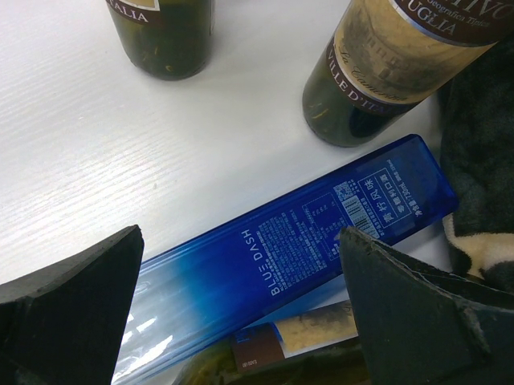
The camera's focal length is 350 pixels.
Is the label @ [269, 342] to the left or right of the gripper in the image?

right

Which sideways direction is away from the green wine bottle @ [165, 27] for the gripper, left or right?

right

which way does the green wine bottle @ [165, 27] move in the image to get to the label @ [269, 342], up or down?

down

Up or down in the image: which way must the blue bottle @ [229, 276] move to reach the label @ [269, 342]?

down

